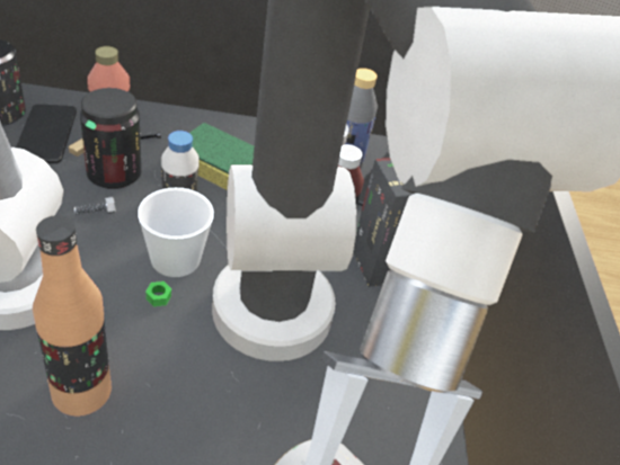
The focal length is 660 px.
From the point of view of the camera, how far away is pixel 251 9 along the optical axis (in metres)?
1.287

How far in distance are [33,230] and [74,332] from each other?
14.7cm

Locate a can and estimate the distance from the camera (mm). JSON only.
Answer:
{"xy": [0, 77], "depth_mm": 903}

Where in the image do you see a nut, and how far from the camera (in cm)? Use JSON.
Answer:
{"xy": [158, 288], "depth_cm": 76.9}

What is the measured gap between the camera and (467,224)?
0.378 meters

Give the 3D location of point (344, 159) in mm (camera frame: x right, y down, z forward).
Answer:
(41, -89, 797)

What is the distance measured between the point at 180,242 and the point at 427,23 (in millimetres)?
443

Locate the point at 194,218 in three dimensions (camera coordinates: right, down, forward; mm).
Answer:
(-144, -17, 809)

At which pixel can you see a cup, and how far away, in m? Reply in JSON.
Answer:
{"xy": [175, 221], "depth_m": 0.816}

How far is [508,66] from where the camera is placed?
0.350m

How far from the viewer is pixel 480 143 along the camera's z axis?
14.12 inches

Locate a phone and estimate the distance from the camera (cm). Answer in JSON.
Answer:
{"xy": [47, 132], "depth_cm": 94.9}

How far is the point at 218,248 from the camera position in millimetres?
840

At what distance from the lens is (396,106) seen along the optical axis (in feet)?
1.403

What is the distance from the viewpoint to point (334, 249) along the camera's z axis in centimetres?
63.9

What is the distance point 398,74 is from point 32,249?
430 millimetres

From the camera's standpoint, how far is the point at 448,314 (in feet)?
1.262

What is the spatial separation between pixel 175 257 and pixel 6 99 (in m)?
0.402
